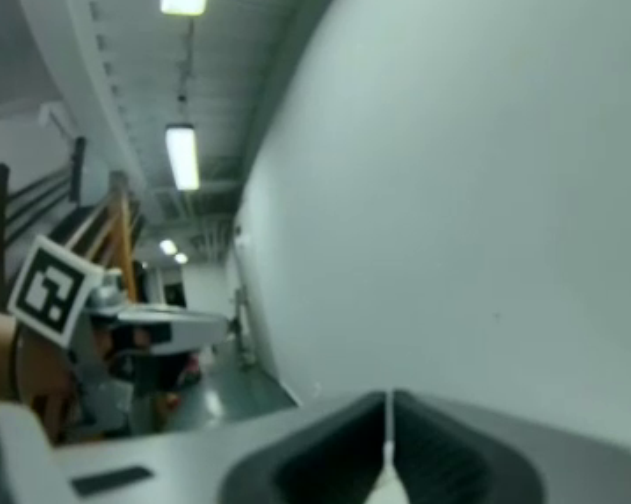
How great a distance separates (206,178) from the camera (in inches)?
120.31

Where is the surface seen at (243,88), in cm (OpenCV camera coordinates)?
(-59.5, -123.1, 190.2)

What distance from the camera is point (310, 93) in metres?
1.07

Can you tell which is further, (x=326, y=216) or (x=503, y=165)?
(x=326, y=216)

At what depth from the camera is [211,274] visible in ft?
18.89

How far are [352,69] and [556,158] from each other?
0.70 m

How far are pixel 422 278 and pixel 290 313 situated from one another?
48.25 inches

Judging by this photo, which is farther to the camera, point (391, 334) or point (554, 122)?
point (391, 334)

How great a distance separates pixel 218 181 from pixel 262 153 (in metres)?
1.25

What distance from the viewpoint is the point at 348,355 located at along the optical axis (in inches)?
38.87

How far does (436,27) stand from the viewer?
0.43m

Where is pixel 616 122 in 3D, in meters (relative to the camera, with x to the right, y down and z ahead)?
(0.365, -0.181, 0.179)

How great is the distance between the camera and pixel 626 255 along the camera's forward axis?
0.19 metres

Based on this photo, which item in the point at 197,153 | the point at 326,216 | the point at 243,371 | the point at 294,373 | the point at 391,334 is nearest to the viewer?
the point at 391,334

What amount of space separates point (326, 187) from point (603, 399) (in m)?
0.99

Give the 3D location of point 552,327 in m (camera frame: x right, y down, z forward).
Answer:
(0.359, 0.117, 0.290)

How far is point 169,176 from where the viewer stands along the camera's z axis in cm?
311.5

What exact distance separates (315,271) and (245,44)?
1.49 meters

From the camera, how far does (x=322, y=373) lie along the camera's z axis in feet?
4.32

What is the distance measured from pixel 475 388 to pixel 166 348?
1.792ft

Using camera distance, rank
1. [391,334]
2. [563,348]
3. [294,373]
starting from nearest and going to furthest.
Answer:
[563,348], [391,334], [294,373]

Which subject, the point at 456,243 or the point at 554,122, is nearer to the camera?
the point at 554,122

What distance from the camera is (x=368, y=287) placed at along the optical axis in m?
0.80
